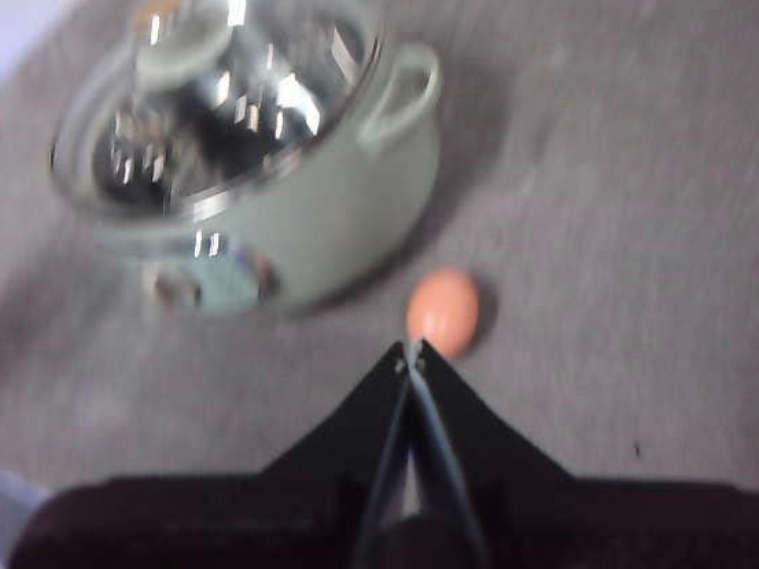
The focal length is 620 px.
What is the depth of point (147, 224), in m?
0.346
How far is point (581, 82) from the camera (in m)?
0.484
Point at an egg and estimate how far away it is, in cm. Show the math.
Location: (445, 305)
Opposite edges: (415, 291), (475, 327)
Span in pixels = √((475 - 415)² + (327 - 291)²) = 70 px
Real span ≈ 4.3 cm
Distance from the camera = focal length × real span / span in pixels = 620 × 4.3 / 70 = 38.1 cm
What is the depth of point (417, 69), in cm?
38.4
